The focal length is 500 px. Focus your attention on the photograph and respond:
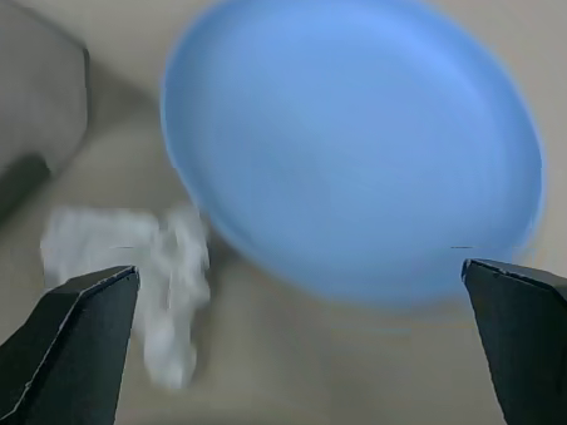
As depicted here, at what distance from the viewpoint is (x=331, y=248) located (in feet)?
0.676

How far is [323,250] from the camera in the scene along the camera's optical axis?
205mm

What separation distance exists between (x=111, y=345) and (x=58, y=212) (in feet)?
0.349

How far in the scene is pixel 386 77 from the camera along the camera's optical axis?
258mm

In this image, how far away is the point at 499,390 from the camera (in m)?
0.092

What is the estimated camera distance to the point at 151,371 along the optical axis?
0.156m

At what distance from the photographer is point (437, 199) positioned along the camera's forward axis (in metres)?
0.234

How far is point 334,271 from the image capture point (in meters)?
0.199

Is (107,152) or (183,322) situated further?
(107,152)

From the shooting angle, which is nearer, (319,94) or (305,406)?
(305,406)

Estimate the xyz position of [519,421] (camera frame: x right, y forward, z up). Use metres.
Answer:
(0.040, 0.085, -0.035)

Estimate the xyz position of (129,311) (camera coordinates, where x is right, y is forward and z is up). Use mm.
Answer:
(-31, 99, -20)

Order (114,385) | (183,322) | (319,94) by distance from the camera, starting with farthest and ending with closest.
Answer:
(319,94) > (183,322) > (114,385)

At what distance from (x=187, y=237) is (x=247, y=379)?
5.4 cm

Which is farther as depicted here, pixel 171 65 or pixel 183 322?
pixel 171 65

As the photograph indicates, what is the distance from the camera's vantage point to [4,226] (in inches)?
7.21

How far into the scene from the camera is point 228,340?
0.177 meters

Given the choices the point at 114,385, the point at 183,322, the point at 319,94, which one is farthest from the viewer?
the point at 319,94

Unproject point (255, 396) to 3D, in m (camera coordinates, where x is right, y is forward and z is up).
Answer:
(-0.010, 0.169, -0.064)

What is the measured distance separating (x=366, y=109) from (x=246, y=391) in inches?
5.83

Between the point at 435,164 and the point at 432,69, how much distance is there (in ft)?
0.177

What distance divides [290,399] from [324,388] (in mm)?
13

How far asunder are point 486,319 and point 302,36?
19.1 centimetres
